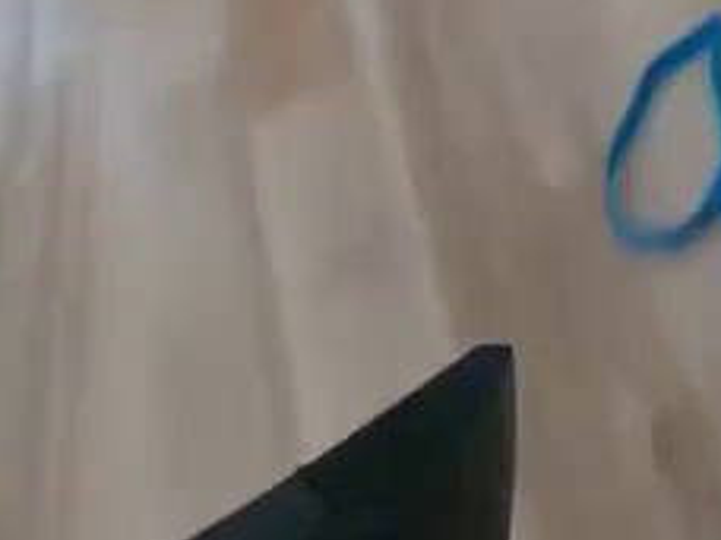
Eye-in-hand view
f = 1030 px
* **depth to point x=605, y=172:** 0.281 metres.
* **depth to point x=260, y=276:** 0.325 metres.
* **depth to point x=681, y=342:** 0.246 metres.
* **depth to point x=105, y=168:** 0.384 metres.
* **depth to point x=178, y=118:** 0.379 metres.
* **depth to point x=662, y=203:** 0.267 metres.
